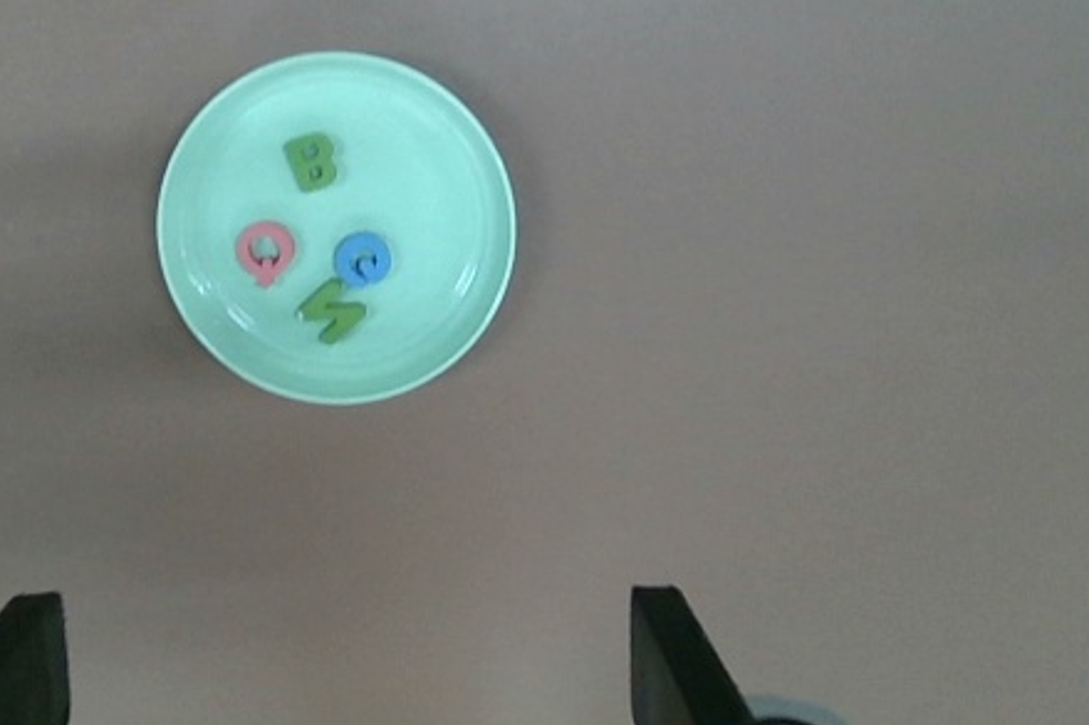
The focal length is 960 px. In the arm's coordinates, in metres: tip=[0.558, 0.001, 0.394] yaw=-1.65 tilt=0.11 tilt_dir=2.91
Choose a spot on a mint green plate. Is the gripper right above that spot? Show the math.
Mint green plate: at (392, 162)
Where the gripper would land: (397, 207)
Error right in the picture: about -0.002 m
Error up in the picture: about 0.026 m
Picture right, in the arm's axes = (cos(yaw), sin(yaw)) = (cos(-1.65), sin(-1.65)) = (-0.079, -0.997)
Picture up, in the arm's axes = (-sin(yaw), cos(yaw)) = (0.997, -0.079)
Move = error right * picture right + error up * picture up = -0.002 * (-0.079, -0.997) + 0.026 * (0.997, -0.079) = (0.026, 0.000) m
Goal = tip + move = (0.558, 0.001) + (0.026, 0.000) = (0.584, 0.001) m
Distance to move = sqrt(0.026^2 + 0.000^2) = 0.026 m
Lined up (within 0.02 m)? 0.026 >= 0.02, so no
